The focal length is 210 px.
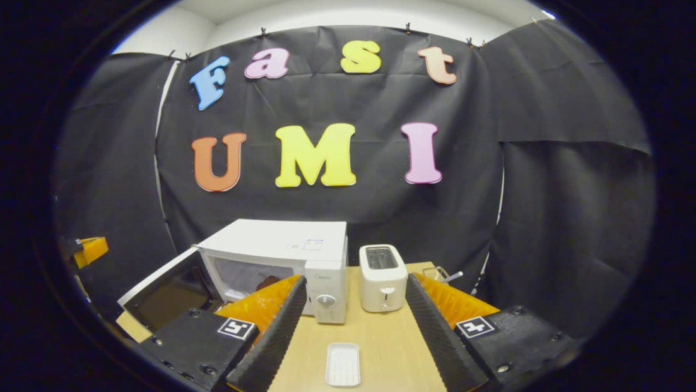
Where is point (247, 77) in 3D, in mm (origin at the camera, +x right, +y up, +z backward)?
(-496, 665, -736)

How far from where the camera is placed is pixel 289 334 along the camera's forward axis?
0.087 metres

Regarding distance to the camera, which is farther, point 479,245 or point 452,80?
point 479,245

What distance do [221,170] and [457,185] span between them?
1116mm

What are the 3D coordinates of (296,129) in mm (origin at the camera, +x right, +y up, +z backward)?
(-230, 335, -837)

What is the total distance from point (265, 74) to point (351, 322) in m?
1.194

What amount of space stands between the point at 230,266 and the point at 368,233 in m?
0.604

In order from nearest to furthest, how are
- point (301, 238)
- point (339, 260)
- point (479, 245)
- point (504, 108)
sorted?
point (339, 260) < point (301, 238) < point (504, 108) < point (479, 245)

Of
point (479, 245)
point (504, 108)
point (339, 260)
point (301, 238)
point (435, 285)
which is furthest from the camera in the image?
point (479, 245)

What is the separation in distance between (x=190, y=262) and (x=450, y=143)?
1094 mm

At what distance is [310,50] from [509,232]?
1.454 metres

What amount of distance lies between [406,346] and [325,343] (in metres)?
0.207

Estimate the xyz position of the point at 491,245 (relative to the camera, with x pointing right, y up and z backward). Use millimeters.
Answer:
(800, -308, -889)

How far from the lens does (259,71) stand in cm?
74.5

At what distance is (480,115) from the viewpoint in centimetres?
76.7

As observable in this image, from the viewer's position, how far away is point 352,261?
890 millimetres

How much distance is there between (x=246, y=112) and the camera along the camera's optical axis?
76.9 cm

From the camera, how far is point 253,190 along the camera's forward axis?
2.731ft

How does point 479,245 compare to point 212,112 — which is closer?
point 212,112

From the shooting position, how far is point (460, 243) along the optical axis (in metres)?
0.888

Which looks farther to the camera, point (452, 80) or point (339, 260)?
point (452, 80)

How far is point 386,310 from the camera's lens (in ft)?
1.644

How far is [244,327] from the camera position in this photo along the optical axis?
0.062 metres
